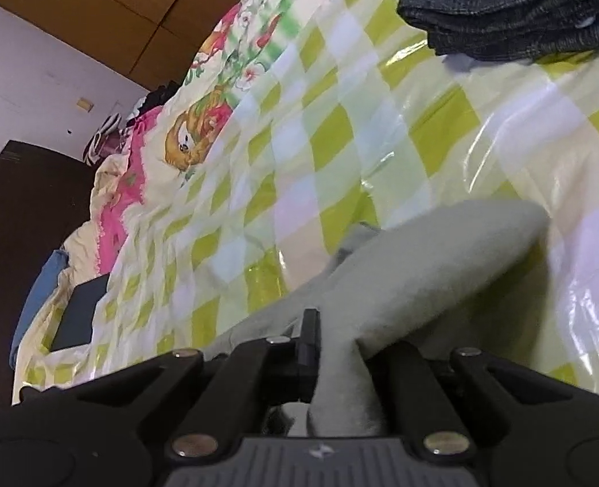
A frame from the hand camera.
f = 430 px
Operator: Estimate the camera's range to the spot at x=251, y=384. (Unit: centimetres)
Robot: 8.0 cm, roughly.
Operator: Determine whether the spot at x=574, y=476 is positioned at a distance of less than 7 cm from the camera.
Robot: yes
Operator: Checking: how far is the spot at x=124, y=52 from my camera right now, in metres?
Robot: 2.256 m, roughly.
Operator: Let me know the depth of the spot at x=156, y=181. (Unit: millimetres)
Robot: 1076 mm.
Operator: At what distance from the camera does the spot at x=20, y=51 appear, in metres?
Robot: Around 1.872 m.
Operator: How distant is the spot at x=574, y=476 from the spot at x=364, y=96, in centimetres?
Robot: The distance is about 38.8 cm.
